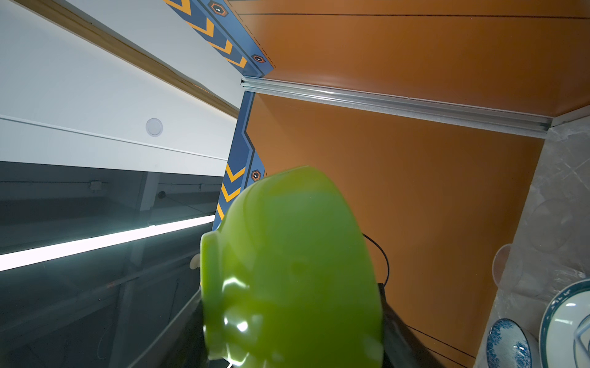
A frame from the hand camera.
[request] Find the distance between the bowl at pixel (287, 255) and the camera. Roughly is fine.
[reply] 7 cm from the camera.
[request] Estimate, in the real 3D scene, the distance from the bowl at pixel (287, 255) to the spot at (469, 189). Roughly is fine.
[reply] They're about 75 cm apart.
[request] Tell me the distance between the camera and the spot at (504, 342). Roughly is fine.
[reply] Maybe 42 cm.
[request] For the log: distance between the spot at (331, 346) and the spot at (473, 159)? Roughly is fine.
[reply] It's about 76 cm.
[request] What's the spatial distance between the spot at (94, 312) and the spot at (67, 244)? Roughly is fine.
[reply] Straight line: 142 cm.
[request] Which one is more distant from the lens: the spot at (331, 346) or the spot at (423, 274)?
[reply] the spot at (423, 274)
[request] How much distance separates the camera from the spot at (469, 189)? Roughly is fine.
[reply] The spot at (469, 189) sits about 60 cm away.
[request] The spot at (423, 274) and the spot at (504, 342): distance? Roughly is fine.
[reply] Around 22 cm.
